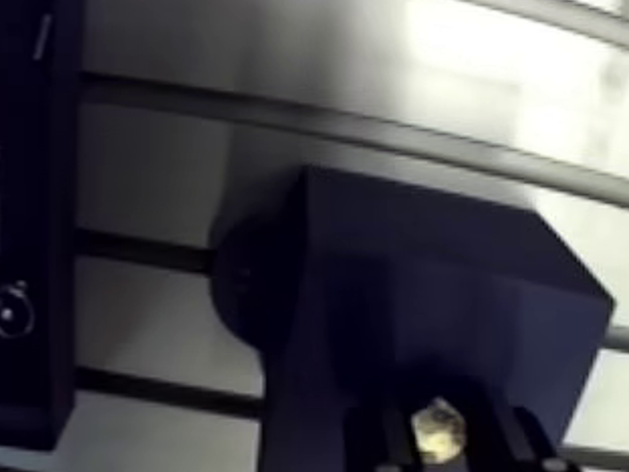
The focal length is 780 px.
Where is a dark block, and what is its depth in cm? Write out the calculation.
Location: (440, 293)
Opposite edges: (282, 323), (587, 373)
Apparent size = √((587 − 282)² + (373 − 323)²) = 309 px
Actual size ≈ 7.4 cm
Distance = focal length × actual size ÷ apparent size = 780 × 7.4 ÷ 309 = 18.7 cm
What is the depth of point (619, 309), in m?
0.248
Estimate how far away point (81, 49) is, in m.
0.207
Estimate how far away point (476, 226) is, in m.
0.198
